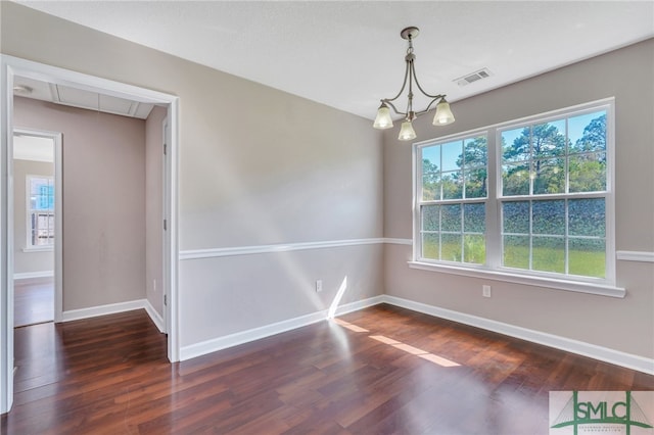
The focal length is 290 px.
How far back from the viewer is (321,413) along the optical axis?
6.03 feet

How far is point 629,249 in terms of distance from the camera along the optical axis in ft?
7.61

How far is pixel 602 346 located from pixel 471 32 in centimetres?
275

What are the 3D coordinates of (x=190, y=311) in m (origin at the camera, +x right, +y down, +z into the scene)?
(-1.19, 0.83, 2.55)

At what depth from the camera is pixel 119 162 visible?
3.78m

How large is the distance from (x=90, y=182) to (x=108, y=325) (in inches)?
68.5

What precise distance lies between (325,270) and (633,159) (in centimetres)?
296

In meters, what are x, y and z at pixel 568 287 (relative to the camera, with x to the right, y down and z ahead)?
(2.14, 0.62, 2.58)

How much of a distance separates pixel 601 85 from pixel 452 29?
4.84ft

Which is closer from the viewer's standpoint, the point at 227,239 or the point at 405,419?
the point at 405,419

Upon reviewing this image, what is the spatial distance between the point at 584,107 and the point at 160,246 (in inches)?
171

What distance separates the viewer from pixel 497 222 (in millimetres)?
3115

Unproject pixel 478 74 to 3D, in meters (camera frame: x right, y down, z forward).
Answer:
(1.43, -1.36, 2.75)

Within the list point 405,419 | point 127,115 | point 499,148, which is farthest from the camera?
point 127,115

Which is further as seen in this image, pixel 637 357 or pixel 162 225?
pixel 162 225

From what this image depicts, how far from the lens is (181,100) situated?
251cm

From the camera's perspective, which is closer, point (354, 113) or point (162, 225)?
point (162, 225)

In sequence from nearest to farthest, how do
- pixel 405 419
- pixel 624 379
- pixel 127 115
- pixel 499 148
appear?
pixel 405 419 < pixel 624 379 < pixel 499 148 < pixel 127 115

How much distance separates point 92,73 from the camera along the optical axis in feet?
6.94

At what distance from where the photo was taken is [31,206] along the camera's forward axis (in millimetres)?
5938

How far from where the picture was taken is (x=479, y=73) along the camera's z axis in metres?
2.73

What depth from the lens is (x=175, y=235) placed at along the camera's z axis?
8.11 feet

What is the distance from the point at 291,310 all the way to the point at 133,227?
8.04ft
